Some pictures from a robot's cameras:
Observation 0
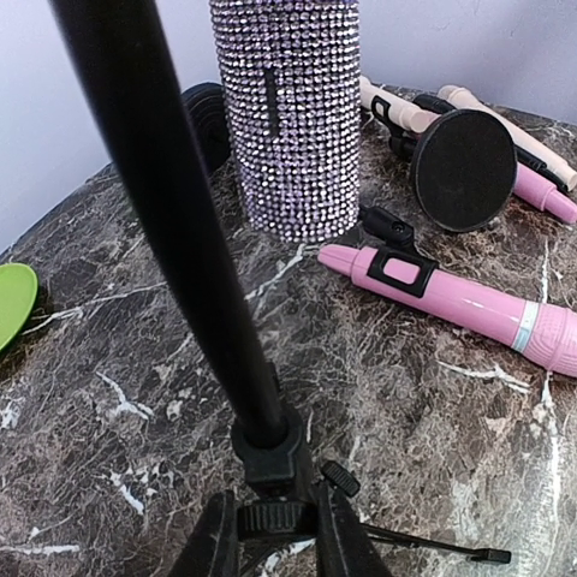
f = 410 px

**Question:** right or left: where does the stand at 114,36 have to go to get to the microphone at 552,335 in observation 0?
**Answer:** Right.

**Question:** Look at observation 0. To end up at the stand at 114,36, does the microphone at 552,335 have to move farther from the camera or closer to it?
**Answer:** Closer.

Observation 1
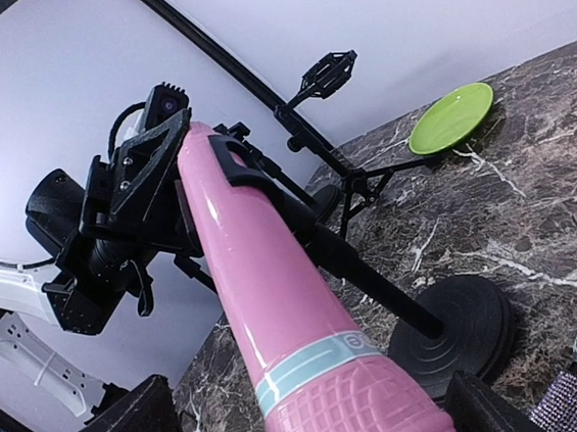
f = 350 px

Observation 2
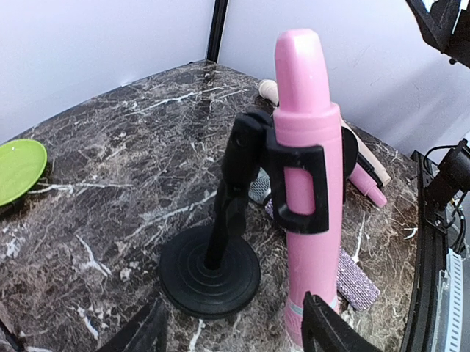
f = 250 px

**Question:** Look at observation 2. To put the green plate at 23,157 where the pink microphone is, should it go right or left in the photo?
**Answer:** Right.

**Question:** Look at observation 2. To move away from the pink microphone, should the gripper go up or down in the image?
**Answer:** Down.

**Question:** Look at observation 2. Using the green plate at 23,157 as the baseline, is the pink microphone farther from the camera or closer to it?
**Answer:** Closer.

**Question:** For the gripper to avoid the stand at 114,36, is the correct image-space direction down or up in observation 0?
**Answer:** Down.

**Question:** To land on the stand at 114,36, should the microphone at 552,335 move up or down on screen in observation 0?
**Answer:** Up.

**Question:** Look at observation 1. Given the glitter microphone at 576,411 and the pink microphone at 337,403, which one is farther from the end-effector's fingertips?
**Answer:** The glitter microphone.

